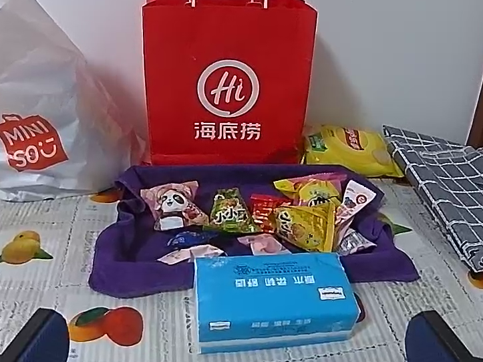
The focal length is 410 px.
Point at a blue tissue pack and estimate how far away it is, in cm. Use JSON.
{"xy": [276, 301], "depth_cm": 37.7}
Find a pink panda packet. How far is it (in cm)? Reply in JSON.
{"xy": [171, 209], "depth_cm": 50.2}
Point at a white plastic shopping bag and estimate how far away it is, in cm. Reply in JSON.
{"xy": [17, 107], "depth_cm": 46.7}
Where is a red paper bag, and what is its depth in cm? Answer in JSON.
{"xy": [229, 81], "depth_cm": 54.7}
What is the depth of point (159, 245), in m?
0.512
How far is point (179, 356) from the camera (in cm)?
38.5
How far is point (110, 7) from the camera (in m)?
0.575
